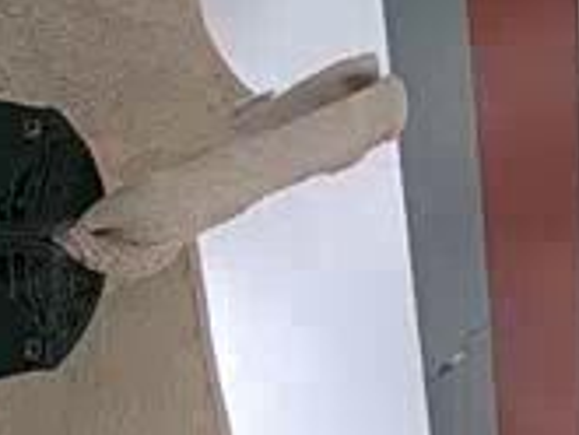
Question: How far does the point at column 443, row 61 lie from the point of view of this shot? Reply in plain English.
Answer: The point at column 443, row 61 has a depth from the camera of 223 centimetres.

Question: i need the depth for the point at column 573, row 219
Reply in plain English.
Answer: The point at column 573, row 219 has a depth from the camera of 303 centimetres.

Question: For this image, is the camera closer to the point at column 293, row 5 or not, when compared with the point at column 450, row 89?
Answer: Yes

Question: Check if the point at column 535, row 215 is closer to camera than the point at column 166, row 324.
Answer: No

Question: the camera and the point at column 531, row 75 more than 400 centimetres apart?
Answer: No

